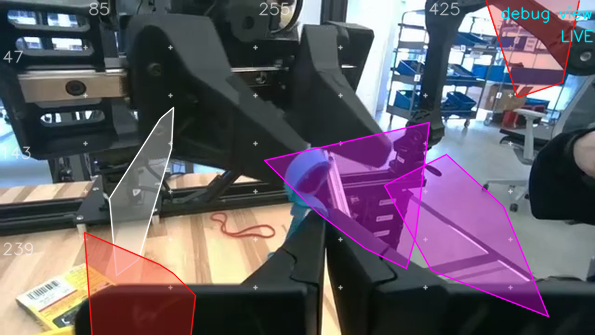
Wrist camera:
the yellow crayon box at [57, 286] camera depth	35.4 cm
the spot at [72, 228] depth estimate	48.0 cm
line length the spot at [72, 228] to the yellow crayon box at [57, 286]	15.4 cm
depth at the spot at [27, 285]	36.7 cm
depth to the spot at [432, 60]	62.2 cm
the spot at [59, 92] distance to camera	11.1 cm
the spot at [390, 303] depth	5.2 cm
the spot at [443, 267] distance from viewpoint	178.0 cm
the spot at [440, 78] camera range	62.4 cm
